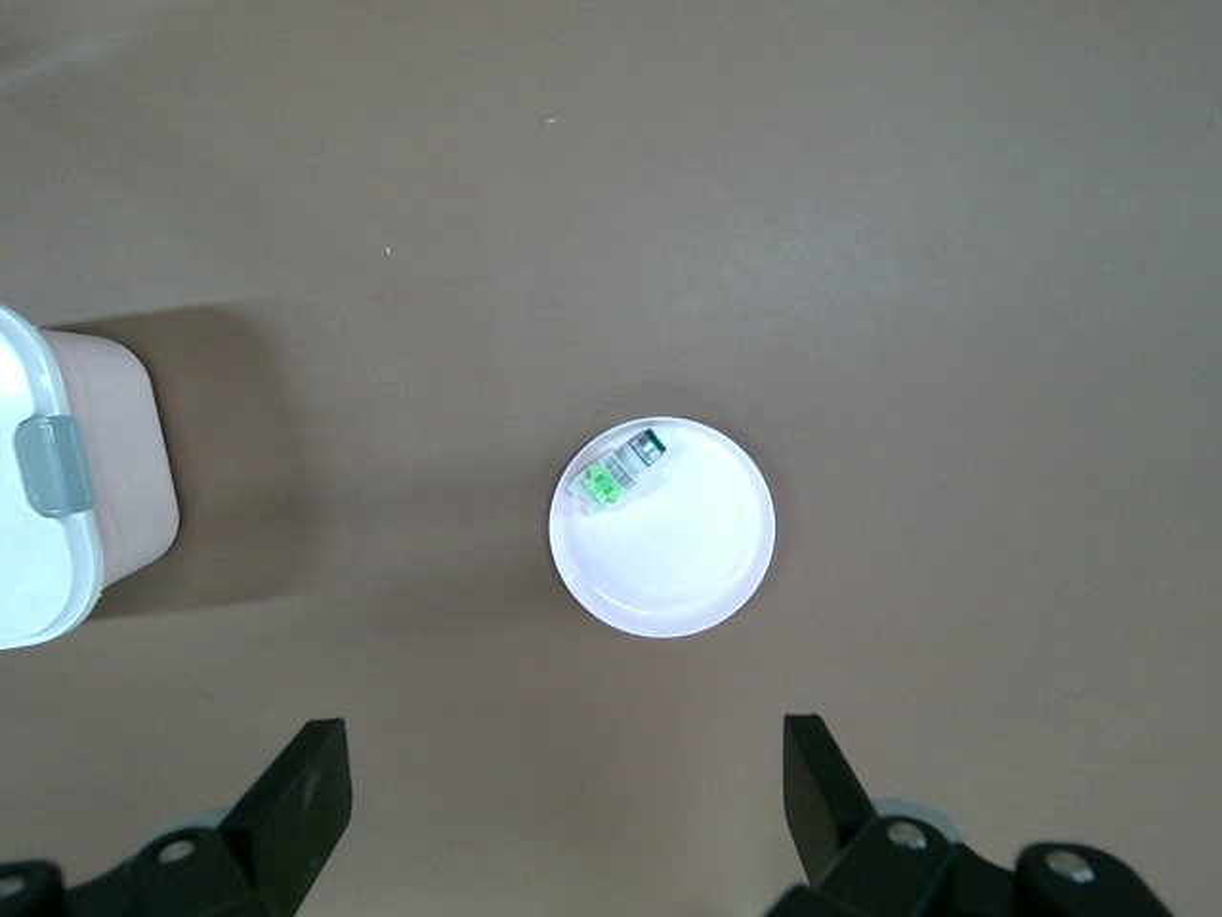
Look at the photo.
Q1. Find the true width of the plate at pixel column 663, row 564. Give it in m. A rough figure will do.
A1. 0.18 meters

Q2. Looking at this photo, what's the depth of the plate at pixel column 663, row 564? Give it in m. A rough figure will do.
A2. 0.62 meters

